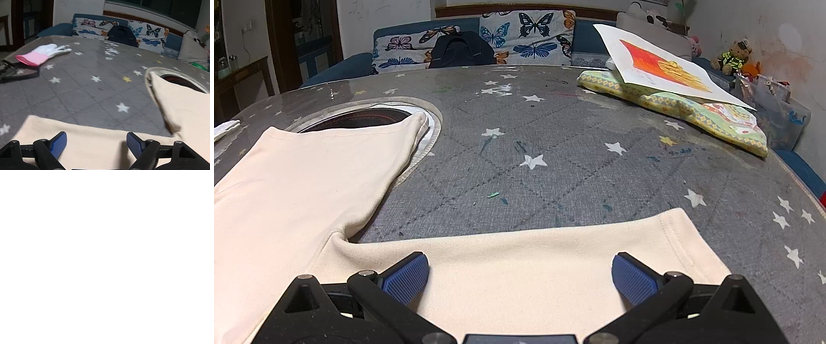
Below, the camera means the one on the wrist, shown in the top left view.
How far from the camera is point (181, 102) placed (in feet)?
0.900

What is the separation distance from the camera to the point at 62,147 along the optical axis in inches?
4.48

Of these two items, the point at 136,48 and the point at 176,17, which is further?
the point at 176,17

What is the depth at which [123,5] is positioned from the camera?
7.072 ft

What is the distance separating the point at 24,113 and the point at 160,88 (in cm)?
29.3

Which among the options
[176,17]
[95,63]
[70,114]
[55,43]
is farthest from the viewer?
[176,17]

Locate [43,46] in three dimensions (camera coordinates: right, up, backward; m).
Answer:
(-0.185, 0.126, -0.364)

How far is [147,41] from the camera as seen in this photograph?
5.641 feet

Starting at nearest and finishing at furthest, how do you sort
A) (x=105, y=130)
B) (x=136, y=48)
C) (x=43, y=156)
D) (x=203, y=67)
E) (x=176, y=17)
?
1. (x=43, y=156)
2. (x=105, y=130)
3. (x=136, y=48)
4. (x=203, y=67)
5. (x=176, y=17)

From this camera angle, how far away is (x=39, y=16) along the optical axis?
2.918m

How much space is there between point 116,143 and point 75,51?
0.351 metres

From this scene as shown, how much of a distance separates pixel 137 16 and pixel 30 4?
9.674 ft

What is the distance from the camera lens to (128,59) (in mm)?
438

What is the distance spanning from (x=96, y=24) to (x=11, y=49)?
179.1cm

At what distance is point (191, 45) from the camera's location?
5.676 feet

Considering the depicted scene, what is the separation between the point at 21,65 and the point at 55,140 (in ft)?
0.932

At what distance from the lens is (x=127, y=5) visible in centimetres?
215.9

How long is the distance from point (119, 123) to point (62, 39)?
1.583 ft

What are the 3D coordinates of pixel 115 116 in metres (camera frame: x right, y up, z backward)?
(0.017, -0.051, -0.209)

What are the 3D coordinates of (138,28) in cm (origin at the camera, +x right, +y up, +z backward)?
(46.8, 81.7, -170.1)

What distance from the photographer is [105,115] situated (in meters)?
0.208

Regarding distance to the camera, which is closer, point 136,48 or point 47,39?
point 47,39

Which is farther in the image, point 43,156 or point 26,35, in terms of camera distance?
point 26,35
